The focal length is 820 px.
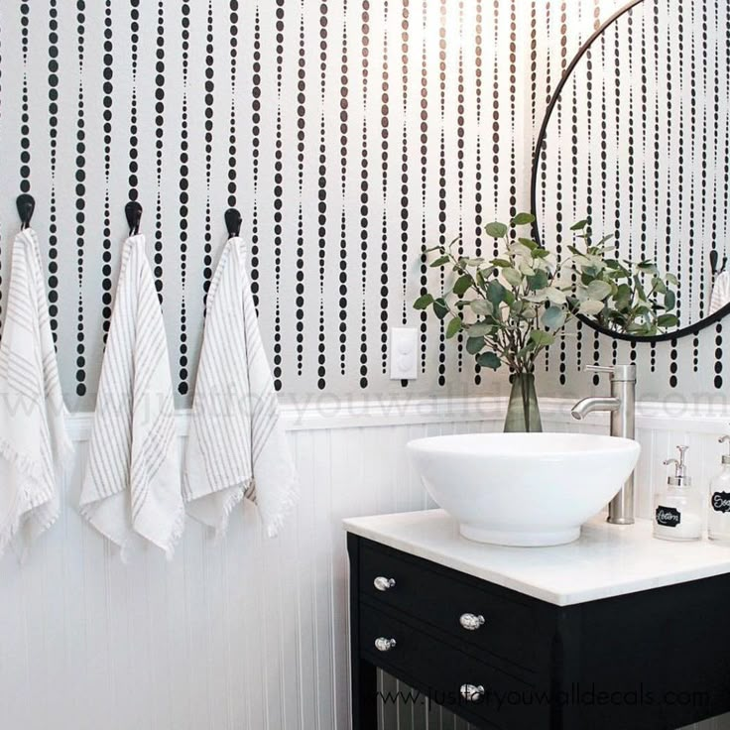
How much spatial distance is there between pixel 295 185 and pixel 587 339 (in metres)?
0.70

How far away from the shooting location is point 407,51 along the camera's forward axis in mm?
1771

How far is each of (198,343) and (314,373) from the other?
9.9 inches

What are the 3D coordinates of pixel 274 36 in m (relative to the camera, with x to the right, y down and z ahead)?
(-0.18, -0.65, 1.62)

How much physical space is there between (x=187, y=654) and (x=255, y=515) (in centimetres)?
28

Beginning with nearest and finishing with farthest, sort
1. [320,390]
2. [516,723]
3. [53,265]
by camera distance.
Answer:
[516,723] < [53,265] < [320,390]

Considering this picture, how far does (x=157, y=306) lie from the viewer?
1.46m

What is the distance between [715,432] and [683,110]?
0.60 meters

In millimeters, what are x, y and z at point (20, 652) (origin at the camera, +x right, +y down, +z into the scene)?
(-585, 487, 1391)

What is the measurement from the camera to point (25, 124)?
1401mm

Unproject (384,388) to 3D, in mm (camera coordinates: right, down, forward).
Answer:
(42, 50, 1761)

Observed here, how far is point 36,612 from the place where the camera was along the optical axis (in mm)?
1401

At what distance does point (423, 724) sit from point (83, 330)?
1.14 metres

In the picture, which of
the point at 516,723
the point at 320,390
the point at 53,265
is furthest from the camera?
the point at 320,390

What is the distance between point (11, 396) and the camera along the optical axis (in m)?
1.32

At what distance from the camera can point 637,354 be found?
1.64m

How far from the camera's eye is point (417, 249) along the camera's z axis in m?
1.79

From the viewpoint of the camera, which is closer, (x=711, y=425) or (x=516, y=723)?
(x=516, y=723)

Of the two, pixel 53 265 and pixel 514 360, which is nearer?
pixel 53 265

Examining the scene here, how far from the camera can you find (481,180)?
1883mm

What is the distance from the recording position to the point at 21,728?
1396 millimetres

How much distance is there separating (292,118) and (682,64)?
0.75 meters

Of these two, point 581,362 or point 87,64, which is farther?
point 581,362
